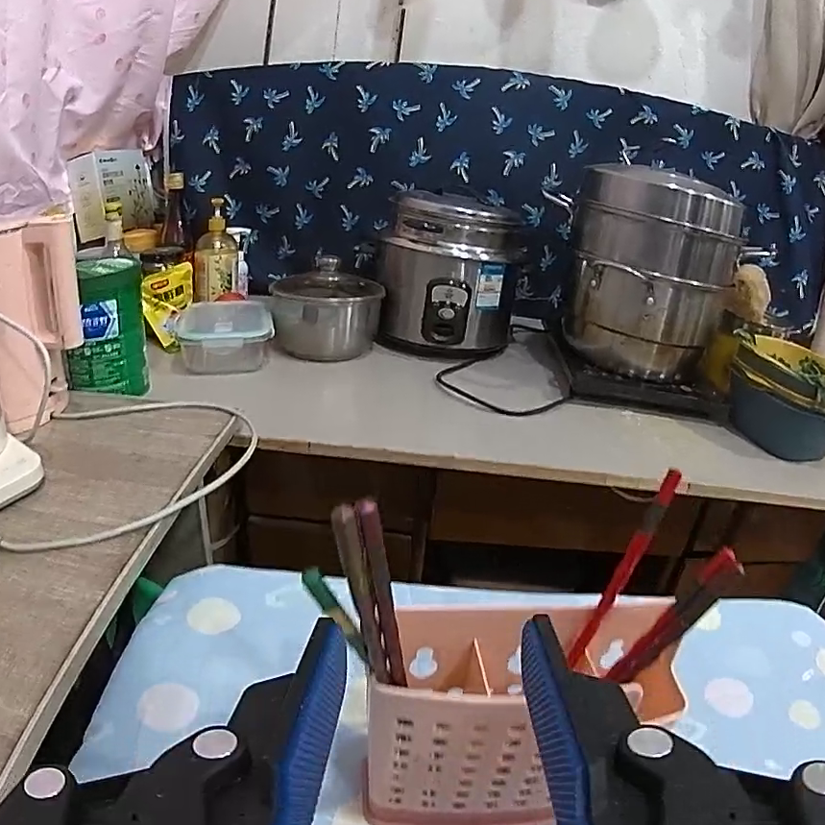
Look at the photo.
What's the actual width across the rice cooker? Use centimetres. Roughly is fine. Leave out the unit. 23
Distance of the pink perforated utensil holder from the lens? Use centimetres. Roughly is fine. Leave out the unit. 29
